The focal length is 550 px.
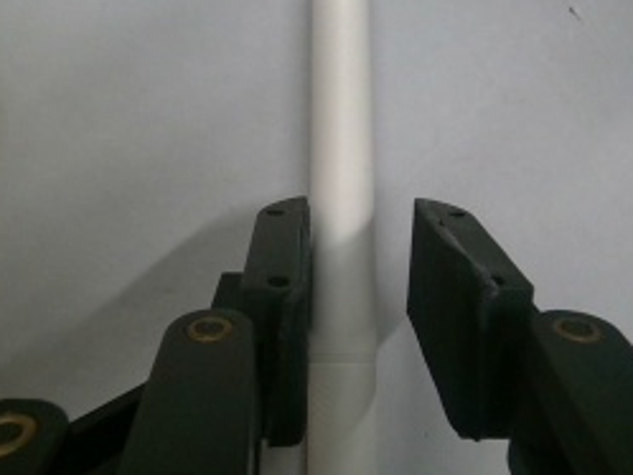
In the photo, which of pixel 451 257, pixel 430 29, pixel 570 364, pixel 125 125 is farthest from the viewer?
pixel 430 29

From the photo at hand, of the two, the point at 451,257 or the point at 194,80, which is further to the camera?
the point at 194,80

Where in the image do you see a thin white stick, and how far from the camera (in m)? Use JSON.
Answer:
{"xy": [339, 191], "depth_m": 0.099}

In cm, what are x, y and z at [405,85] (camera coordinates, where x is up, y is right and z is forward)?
(3.5, 2.0, 12.6)

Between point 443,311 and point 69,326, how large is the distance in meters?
0.065

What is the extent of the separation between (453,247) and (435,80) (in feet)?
0.201

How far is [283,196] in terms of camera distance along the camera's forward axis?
11.4 cm

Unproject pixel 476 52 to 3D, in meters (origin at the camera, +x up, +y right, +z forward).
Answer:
(0.045, 0.039, 0.133)

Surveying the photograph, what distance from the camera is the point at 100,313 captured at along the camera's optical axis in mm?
100

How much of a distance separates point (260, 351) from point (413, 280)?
0.116ft

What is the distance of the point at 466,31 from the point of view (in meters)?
0.134

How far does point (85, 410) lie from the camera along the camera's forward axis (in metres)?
0.096

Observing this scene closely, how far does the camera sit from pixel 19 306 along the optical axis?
3.83 inches

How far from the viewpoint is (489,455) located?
0.374 ft

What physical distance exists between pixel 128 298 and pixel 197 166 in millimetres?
29

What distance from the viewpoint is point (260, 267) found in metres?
0.078

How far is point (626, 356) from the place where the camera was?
0.062m

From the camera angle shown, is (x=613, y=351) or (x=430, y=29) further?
(x=430, y=29)
